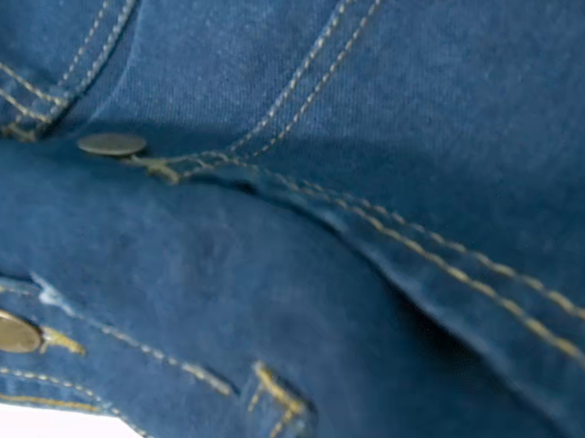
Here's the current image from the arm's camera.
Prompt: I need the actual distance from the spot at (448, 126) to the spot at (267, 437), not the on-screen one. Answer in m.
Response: 0.079 metres

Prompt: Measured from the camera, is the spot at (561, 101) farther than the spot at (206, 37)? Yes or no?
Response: no

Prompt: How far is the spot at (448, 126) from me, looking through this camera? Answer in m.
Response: 0.091 metres

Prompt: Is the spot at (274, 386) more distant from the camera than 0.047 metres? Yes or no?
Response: yes

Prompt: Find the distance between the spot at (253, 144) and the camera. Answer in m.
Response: 0.106 metres

